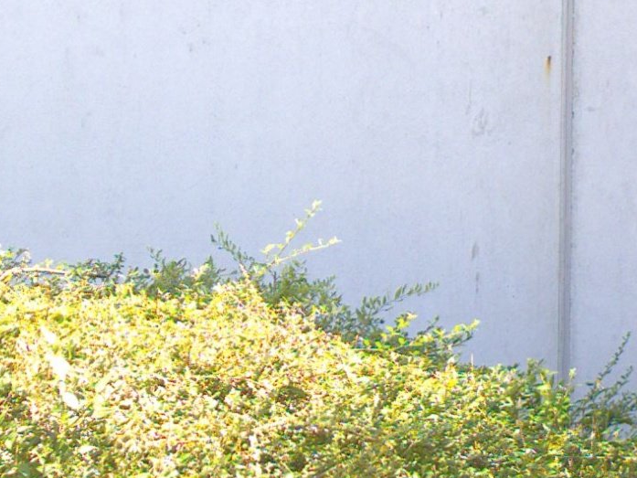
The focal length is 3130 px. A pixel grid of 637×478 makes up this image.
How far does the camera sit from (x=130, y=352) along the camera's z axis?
5.70 m

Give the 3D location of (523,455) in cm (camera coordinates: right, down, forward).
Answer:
(34, 36, 527)

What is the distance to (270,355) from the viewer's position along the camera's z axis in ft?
18.4

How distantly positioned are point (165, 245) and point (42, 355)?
2692mm

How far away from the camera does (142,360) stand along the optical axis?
18.2ft

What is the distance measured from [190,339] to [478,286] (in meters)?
1.47

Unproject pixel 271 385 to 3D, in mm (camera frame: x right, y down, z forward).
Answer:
(-81, 254, 5464)

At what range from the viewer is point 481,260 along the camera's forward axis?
755cm

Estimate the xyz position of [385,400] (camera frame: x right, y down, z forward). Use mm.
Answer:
(123, 295, 5754)

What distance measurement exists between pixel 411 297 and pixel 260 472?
2632 mm

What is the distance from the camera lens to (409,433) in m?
5.45

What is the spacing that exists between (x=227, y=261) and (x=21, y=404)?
8.31ft

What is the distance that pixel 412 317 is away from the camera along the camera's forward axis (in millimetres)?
6376

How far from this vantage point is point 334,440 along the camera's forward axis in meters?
5.13

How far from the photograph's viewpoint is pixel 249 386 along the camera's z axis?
5469 mm

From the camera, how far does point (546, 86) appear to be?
7498 millimetres
